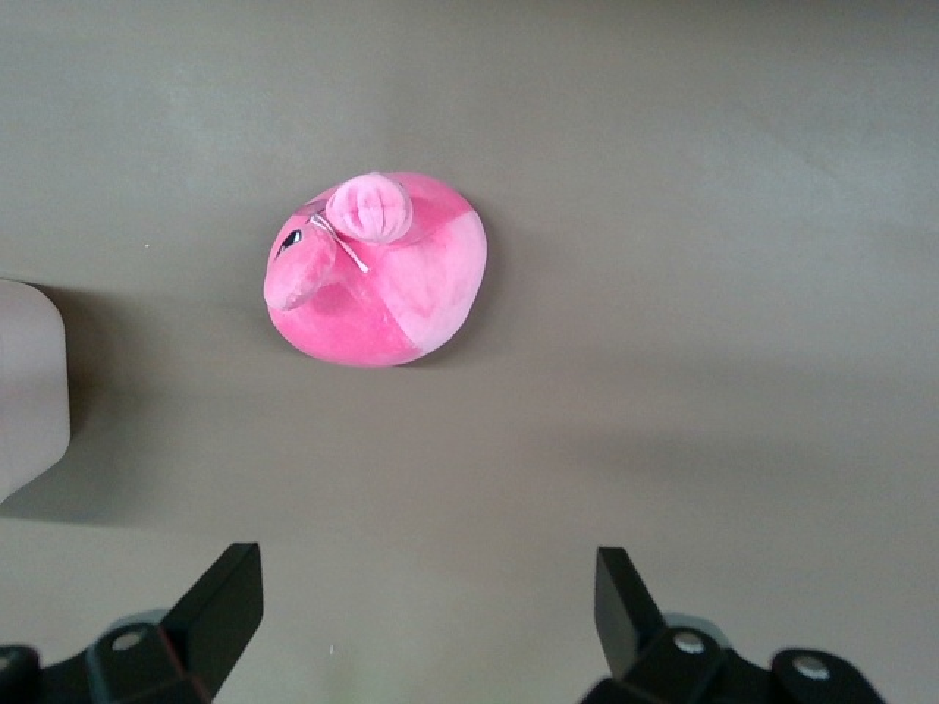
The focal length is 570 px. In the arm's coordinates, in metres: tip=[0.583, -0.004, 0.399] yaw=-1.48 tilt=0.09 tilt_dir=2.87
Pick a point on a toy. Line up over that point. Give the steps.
Toy: at (376, 264)
Where the gripper would land: (470, 334)
Gap right in the image ≈ -0.062 m
Gap up in the image ≈ 0.074 m
Image right, in the arm's axes = (cos(yaw), sin(yaw)) = (cos(-1.48), sin(-1.48)) = (0.091, -0.996)
Image up, in the arm's axes = (-sin(yaw), cos(yaw)) = (0.996, 0.091)
Move = gap right · image right + gap up · image up = -0.062 · (0.091, -0.996) + 0.074 · (0.996, 0.091) = (0.068, 0.068) m
Target = tip + move = (0.583, -0.004) + (0.068, 0.068) = (0.651, 0.064) m
Distance to move = √(0.068² + 0.068²) = 0.096 m
Lined up to begin with (within 0.02 m)? 0.096 ≥ 0.02, so no
